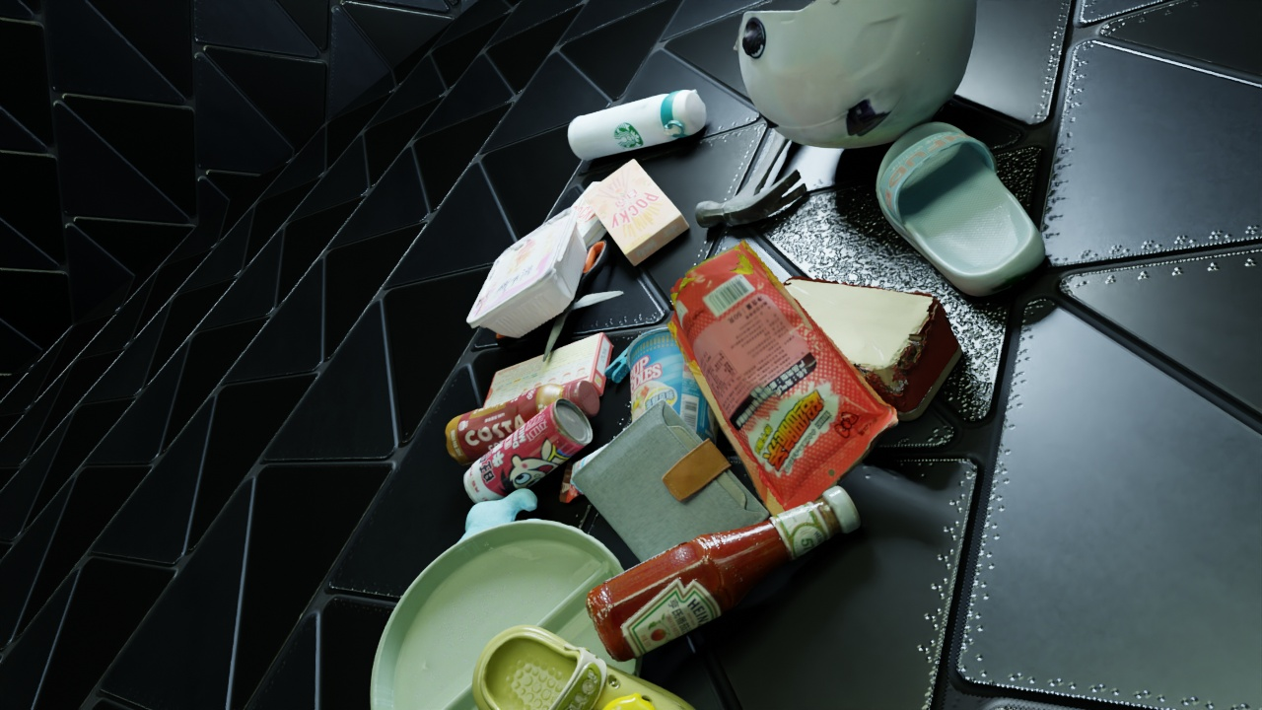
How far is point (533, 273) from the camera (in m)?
1.063
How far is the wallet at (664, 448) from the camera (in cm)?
71.8
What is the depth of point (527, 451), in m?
0.873
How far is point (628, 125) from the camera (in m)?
1.260
